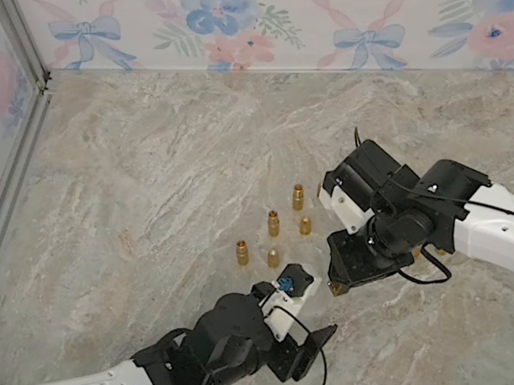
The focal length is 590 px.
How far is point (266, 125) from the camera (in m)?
1.151
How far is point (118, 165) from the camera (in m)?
1.087
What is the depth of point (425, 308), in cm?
91.9
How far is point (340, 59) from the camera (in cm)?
124.7
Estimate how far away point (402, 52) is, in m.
1.236
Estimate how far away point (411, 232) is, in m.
0.587
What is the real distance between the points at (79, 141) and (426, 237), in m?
0.768
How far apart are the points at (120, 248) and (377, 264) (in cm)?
48.0
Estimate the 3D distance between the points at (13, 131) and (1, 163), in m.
0.074
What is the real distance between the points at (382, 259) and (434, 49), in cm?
65.9
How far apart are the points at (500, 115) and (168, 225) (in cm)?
67.4
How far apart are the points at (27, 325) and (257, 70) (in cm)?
64.3
